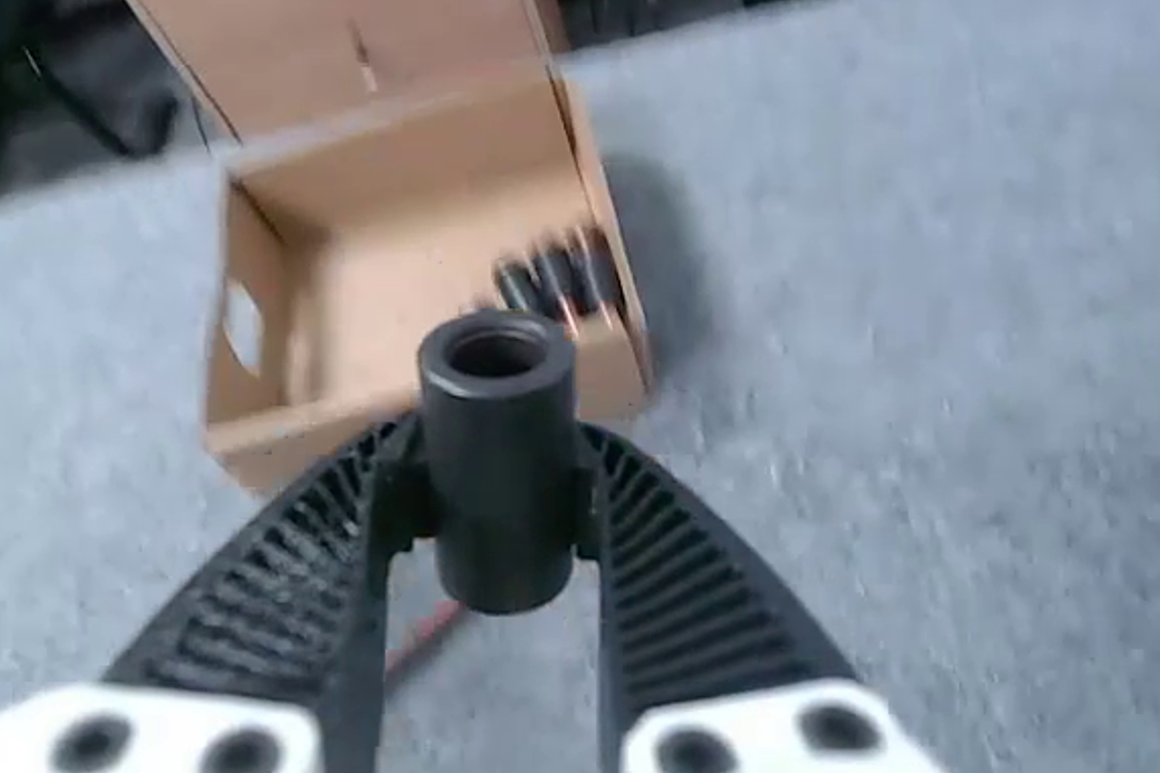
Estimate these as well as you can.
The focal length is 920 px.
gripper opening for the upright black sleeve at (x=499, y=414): 0.8 in
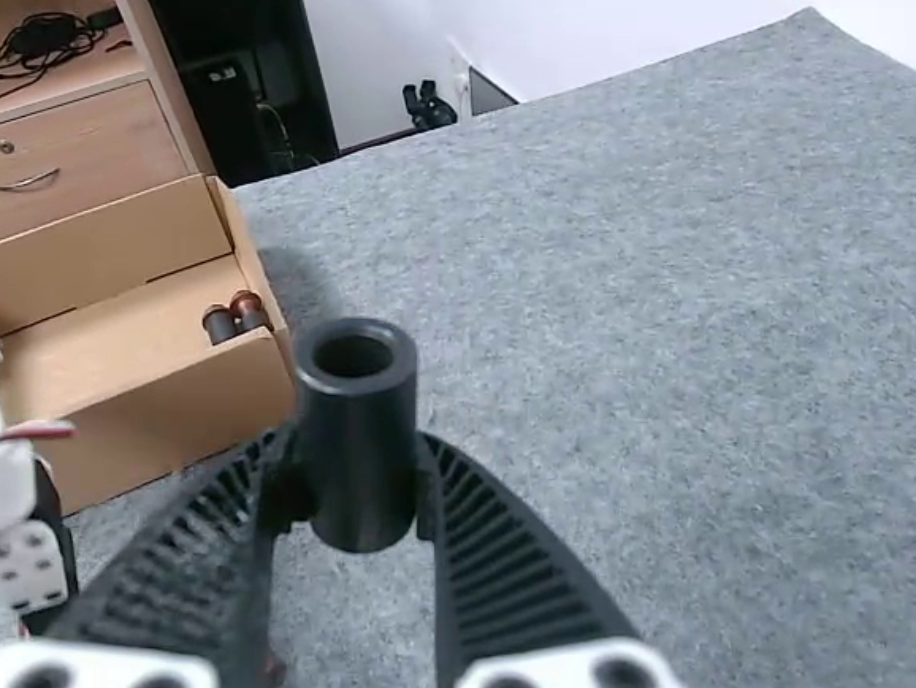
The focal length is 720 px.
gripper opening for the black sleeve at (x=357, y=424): 0.8 in
